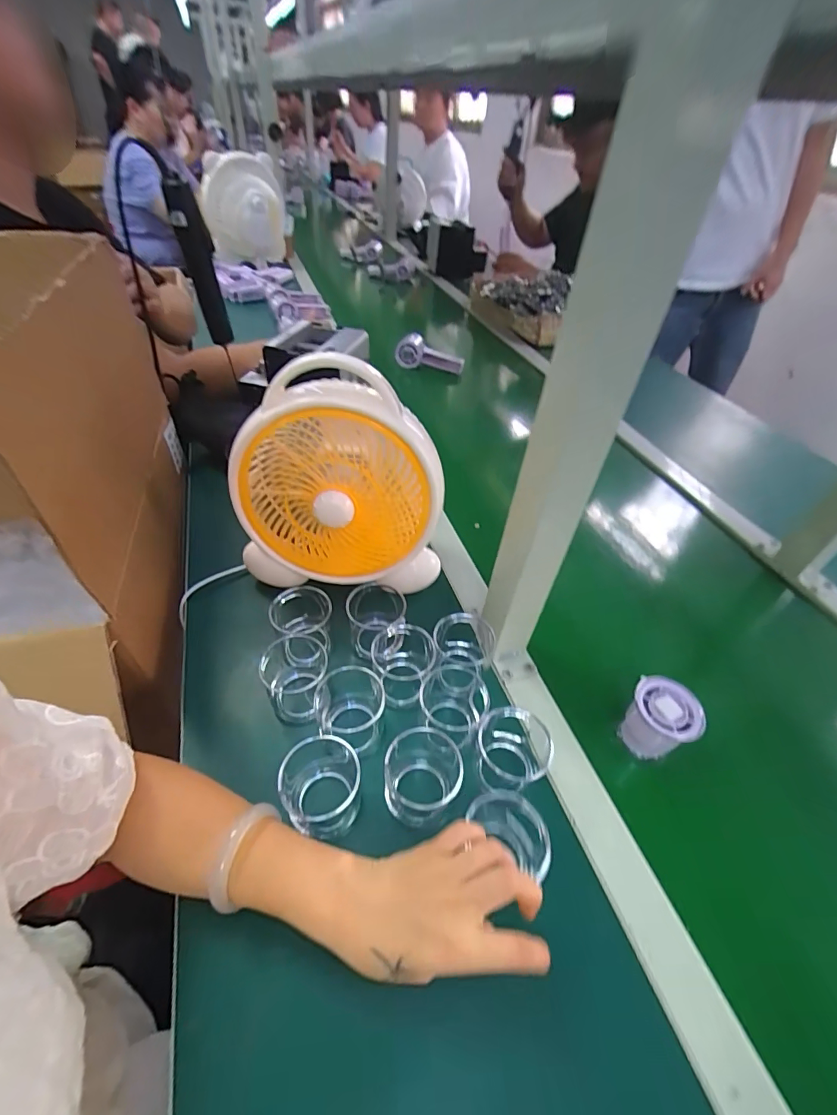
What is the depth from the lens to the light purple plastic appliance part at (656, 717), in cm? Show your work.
Opposite edges: (618, 728), (706, 727)
Physical size parallel to the image plane: about 8.1 cm
Size in the image = sqrt((706 - 618)^2 + (728 - 727)^2) = 88 px
Focal length: about 460 px
Distance = focal length * physical size / size in the image = 460 * 8.1 / 88 = 42.3 cm
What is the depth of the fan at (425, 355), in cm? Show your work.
Opposite edges: (394, 351), (463, 360)
Physical size parallel to the image plane: about 15.7 cm
Size in the image = sqrt((463 - 394)^2 + (360 - 351)^2) = 70 px
Distance = focal length * physical size / size in the image = 460 * 15.7 / 70 = 103.2 cm
